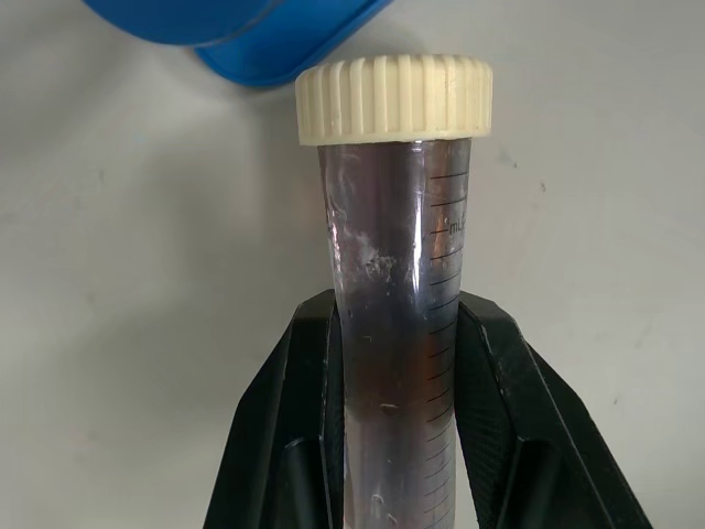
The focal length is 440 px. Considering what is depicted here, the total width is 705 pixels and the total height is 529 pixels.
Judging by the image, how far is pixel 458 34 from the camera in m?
0.089

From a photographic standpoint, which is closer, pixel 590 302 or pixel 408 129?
pixel 408 129

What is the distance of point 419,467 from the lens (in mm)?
90

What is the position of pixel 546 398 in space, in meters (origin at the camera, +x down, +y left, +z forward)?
(0.019, -0.028, 0.063)

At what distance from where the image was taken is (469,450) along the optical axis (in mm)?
79

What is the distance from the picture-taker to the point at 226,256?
0.355ft

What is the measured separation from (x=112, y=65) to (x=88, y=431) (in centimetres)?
10.1

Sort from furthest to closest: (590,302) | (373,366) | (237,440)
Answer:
(590,302), (373,366), (237,440)

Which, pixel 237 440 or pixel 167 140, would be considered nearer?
pixel 237 440

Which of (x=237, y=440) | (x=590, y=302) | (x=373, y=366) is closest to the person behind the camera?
(x=237, y=440)

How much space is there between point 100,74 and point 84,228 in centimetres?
3.8

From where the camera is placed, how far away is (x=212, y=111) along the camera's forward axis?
9.8cm

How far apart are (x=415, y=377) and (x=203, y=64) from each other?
0.080 metres

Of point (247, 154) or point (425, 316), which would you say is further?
point (247, 154)

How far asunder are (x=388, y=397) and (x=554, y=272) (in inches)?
2.03

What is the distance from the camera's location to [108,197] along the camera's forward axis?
107mm

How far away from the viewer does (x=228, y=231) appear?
10.6 cm

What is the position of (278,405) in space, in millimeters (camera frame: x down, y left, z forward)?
(20, 11, 63)

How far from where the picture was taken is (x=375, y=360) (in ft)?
0.266

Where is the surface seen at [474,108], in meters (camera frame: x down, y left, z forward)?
(-0.026, -0.020, 0.071)

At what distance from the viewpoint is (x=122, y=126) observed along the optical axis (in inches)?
3.97

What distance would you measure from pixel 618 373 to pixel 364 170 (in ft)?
0.290
